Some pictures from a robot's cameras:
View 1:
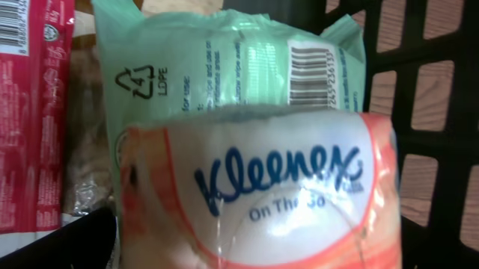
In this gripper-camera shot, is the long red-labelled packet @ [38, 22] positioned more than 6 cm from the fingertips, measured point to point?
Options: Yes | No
Yes
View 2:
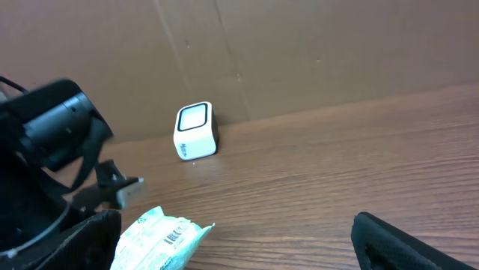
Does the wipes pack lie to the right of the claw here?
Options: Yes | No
No
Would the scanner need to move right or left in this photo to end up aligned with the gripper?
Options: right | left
right
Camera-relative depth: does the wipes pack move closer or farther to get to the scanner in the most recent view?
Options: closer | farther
farther
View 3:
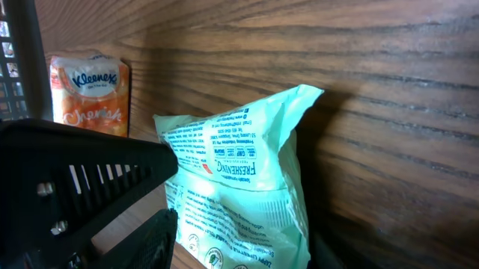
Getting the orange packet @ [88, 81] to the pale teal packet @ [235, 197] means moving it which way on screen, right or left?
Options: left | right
right
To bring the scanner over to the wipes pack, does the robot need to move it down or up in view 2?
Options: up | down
down
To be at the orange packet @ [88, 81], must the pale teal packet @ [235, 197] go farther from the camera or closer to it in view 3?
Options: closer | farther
farther
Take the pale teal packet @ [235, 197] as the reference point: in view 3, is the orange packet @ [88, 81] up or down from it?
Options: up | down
up
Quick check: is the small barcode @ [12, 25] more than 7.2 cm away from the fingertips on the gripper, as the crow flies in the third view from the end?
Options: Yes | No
Yes
